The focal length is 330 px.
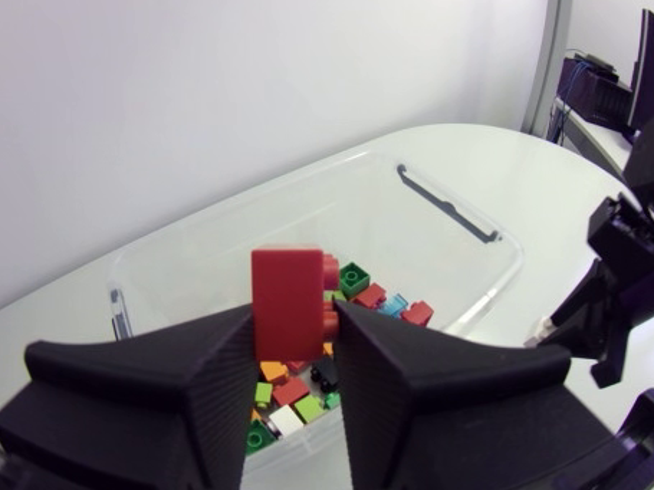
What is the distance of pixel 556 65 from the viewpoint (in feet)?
1.998

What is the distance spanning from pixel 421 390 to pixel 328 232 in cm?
30.4

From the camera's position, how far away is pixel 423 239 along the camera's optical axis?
0.319 m

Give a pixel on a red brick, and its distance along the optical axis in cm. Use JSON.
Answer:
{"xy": [289, 280], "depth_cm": 9.4}

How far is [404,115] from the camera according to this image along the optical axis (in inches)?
29.13

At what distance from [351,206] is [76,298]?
422 millimetres

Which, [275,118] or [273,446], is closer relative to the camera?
[273,446]

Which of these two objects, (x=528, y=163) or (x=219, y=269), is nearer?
(x=219, y=269)

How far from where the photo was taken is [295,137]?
0.576 m

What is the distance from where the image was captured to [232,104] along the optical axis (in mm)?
455

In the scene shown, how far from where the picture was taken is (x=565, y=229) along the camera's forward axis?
0.494m

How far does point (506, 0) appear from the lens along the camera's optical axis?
72.3cm

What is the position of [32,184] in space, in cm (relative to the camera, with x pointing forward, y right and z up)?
(30.7, -40.5, 7.6)

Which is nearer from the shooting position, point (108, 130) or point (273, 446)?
point (273, 446)

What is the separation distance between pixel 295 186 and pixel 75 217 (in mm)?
365

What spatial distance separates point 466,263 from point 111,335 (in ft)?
1.395

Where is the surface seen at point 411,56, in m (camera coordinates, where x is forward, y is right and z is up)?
(0.632, 0.202, 0.419)

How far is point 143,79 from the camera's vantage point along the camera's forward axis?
34.1 centimetres
